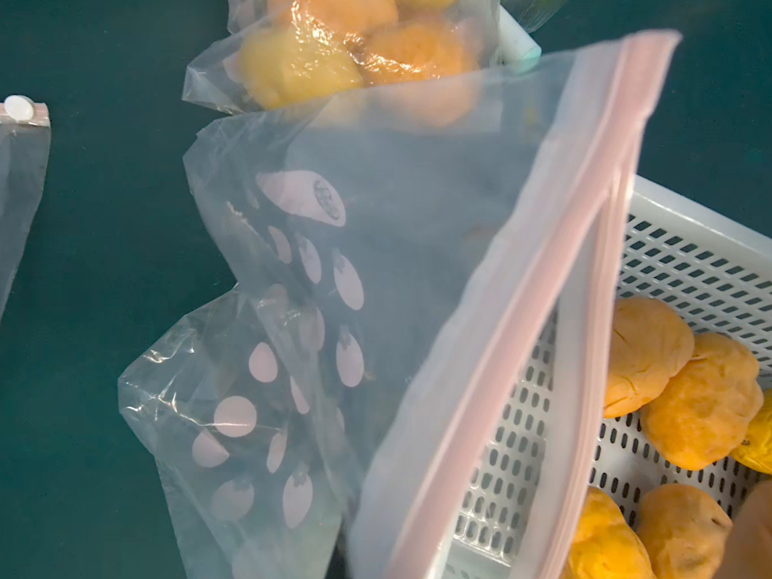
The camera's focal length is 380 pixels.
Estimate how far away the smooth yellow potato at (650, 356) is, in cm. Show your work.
Actual span ≈ 6.2 cm
Opposite edges: (646, 402), (656, 300)
Apparent span = √((656 − 646)² + (402 − 300)²) = 102 px
Distance = focal length × actual span ÷ apparent span = 380 × 6.2 ÷ 102 = 23.1 cm
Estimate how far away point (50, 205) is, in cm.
25.5
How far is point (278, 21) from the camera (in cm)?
23.0
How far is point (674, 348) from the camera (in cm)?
24.4
